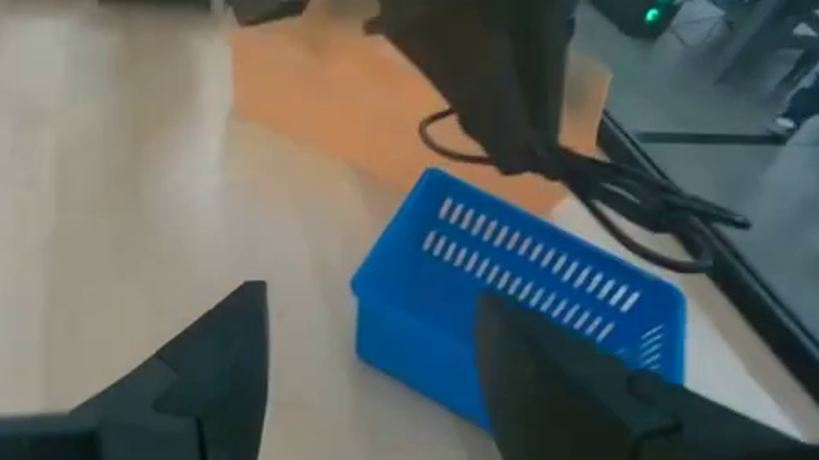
the blue bin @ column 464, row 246 offset left or right of the gripper (millimeters; positive means left) ... -68
lens-to-blue bin distance (millimeters) ... 351
